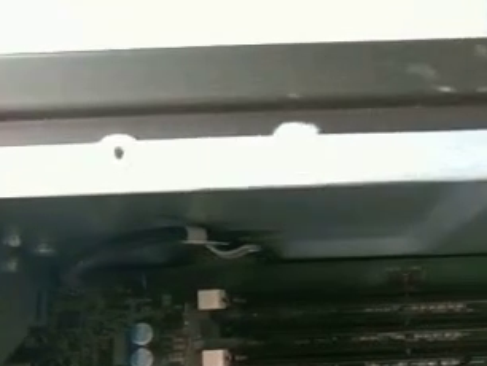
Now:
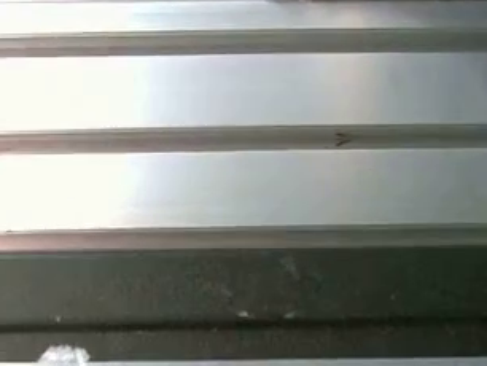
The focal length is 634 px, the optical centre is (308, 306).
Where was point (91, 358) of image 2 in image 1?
[319, 131]
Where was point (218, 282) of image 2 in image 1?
[422, 65]
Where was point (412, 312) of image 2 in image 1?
out of view
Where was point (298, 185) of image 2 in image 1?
hidden
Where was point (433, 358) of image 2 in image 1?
out of view
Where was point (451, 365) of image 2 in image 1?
out of view
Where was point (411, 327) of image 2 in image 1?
out of view
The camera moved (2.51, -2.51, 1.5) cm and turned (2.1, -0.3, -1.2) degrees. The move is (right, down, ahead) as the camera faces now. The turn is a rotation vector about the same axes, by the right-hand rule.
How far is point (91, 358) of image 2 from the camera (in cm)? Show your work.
In image 1: (319, 131)
Lens distortion: small
Without the rotation = (319, 131) rotated by (-2.1, 0.3, 1.2) degrees = (326, 156)
Shift in x = 326 − 91 = 235 px
Pixels from centre = 326 − 308 = 18 px
Depth = (focal length × move right − pixels from centre × move ahead) / shift = (634 × 2.51 − 18 × 1.5) / 235 = (1591.34 − 27) / 235 = 1564.34 / 235 = 6.7 cm
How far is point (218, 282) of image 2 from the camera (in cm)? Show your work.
In image 1: (422, 65)
Lens distortion: small
Without the rotation = (422, 65) rotated by (-2.1, 0.3, 1.2) degrees = (429, 93)
Shift in x = 429 − 218 = 211 px
Pixels from centre = 429 − 308 = 121 px
Depth = (focal length × move right − pixels from centre × move ahead) / shift = (634 × 2.51 − 121 × 1.5) / 211 = (1591.34 − 181.5) / 211 = 1409.84 / 211 = 6.7 cm
